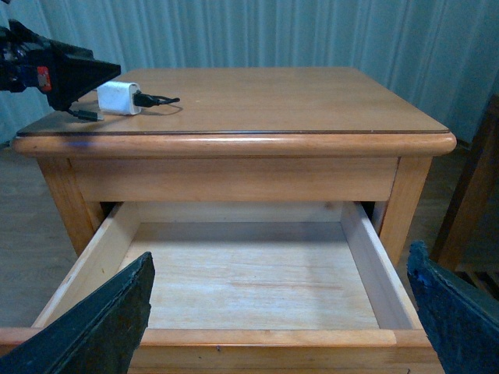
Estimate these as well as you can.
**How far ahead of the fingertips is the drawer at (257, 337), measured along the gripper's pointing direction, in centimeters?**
6.6

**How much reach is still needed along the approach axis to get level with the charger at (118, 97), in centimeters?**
30.7

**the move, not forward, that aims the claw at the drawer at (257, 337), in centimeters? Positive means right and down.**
[-0.3, 13.6]

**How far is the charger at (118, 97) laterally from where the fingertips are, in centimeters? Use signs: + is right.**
-16.9

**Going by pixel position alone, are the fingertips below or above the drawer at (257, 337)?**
above

